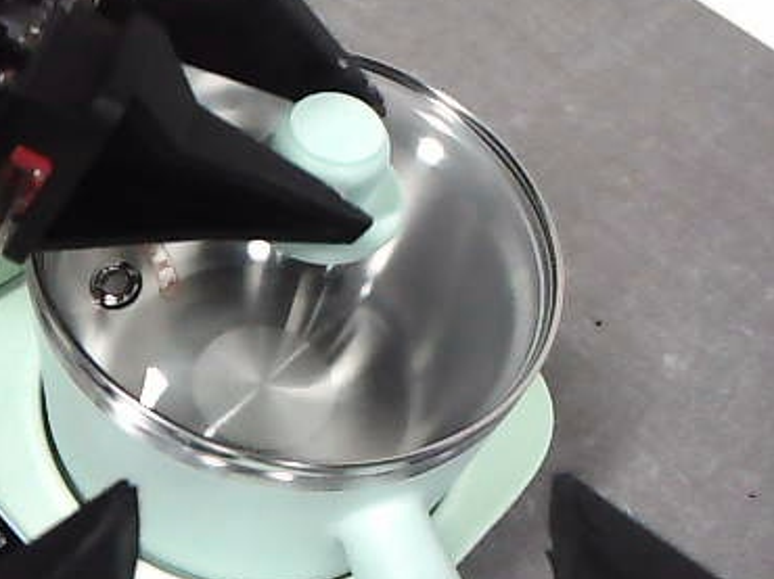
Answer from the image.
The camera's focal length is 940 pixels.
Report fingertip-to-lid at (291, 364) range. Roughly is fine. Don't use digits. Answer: twenty-three centimetres
